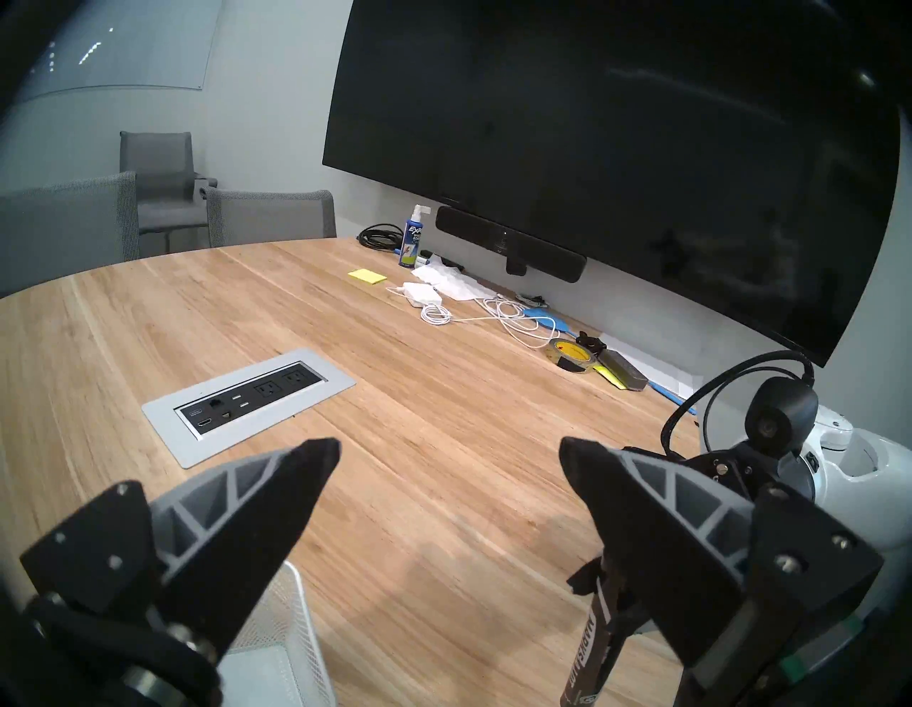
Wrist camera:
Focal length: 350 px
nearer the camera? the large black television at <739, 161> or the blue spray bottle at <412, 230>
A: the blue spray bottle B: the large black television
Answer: B
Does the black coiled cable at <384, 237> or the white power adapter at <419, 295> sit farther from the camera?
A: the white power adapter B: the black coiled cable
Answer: B
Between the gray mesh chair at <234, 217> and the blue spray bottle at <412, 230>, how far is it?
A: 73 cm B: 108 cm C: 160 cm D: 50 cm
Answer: D
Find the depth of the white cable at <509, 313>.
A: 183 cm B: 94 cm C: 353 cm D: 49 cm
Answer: B
